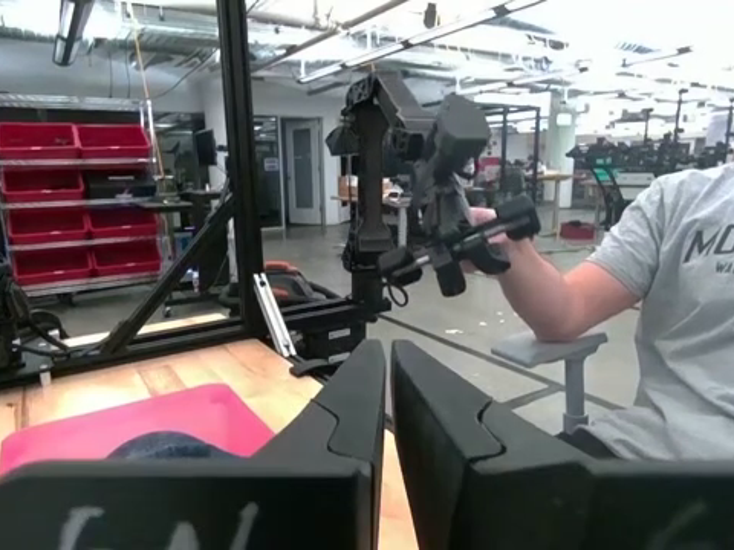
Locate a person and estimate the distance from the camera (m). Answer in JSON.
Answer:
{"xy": [722, 275], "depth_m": 0.606}

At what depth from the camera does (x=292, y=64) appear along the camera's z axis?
17.007 feet

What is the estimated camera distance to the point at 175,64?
4947mm

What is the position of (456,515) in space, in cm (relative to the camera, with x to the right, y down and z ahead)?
(1.2, 3.2, 6.6)

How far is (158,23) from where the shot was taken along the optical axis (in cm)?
464.5

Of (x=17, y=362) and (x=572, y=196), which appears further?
(x=572, y=196)

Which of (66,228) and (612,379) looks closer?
(612,379)

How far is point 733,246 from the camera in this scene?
60.1 centimetres

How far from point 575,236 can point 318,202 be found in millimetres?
2654

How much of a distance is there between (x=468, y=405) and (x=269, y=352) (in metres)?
0.711

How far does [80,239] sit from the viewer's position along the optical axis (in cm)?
351.1

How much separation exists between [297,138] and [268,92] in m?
0.563

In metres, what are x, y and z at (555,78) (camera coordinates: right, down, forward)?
(1.949, -2.037, 5.224)

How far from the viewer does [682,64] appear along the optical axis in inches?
197.19

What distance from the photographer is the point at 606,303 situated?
717 mm

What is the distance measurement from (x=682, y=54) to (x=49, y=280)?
599.9 cm

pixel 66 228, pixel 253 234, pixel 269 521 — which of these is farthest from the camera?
pixel 66 228

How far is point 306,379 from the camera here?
0.653m
